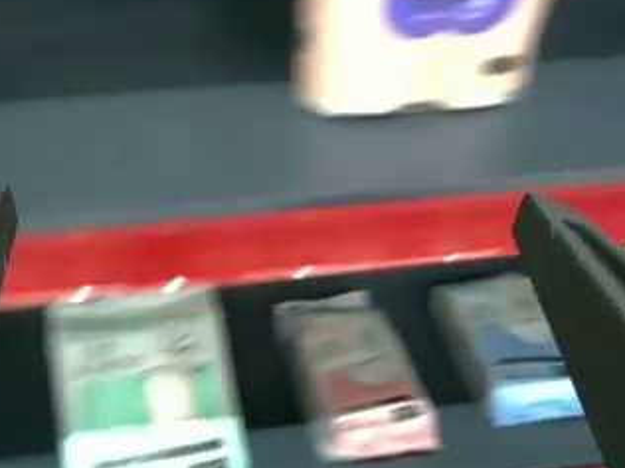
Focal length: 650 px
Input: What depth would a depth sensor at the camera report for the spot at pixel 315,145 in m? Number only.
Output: 0.428
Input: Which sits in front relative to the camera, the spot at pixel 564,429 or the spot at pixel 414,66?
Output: spot at pixel 414,66
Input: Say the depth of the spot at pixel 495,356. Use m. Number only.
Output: 0.785
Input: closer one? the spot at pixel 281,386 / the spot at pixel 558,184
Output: spot at pixel 558,184
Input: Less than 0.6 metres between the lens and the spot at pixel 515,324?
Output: No.
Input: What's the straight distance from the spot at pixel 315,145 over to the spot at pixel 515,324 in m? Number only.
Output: 0.497
